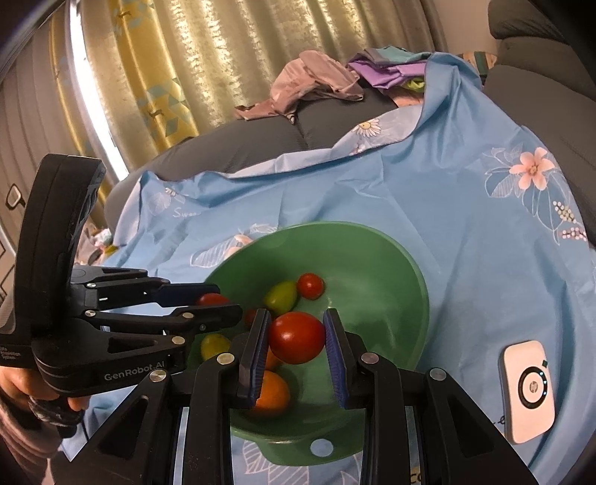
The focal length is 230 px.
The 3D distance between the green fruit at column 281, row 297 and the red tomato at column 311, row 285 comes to 3 centimeters.
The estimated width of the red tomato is 3 centimeters.
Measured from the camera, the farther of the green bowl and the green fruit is the green fruit.
